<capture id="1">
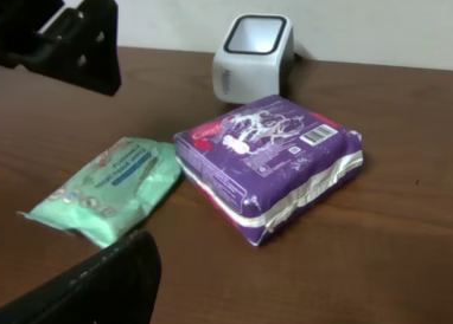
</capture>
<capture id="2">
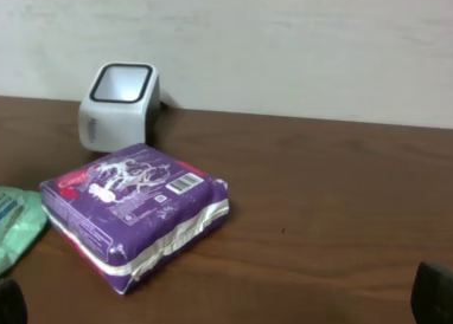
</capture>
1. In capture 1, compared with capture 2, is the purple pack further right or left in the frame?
right
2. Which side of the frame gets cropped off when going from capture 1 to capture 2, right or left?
left
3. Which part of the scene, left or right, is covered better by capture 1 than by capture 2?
left
